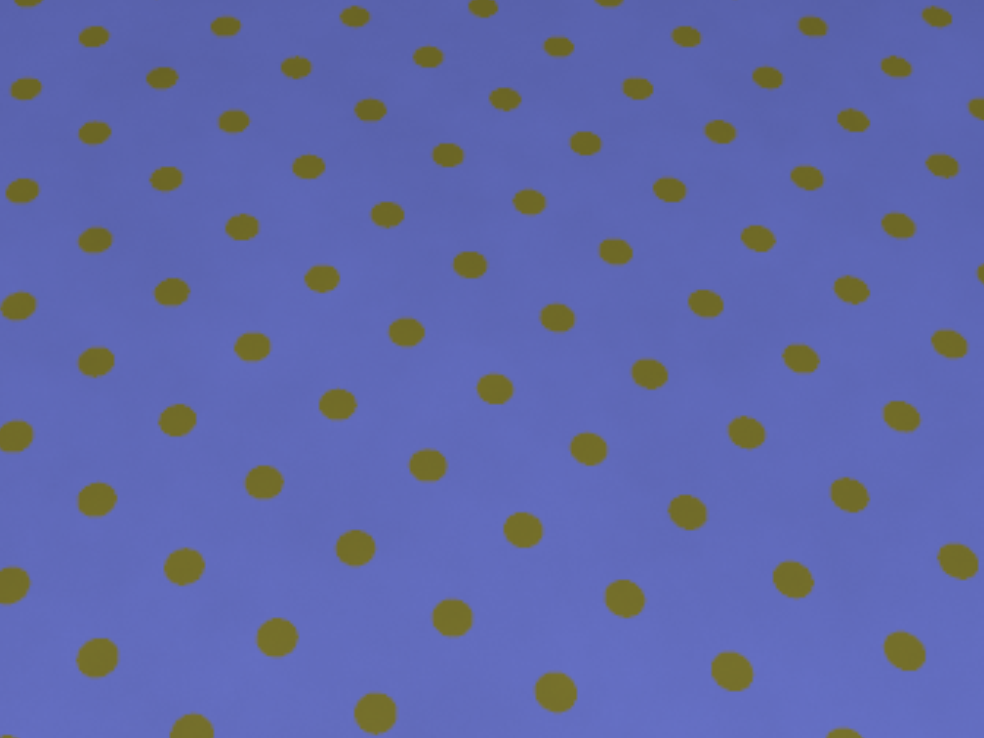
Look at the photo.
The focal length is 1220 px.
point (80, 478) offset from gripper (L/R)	left by 2.6 inches
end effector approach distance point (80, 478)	8.0 inches
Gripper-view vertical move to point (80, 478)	up
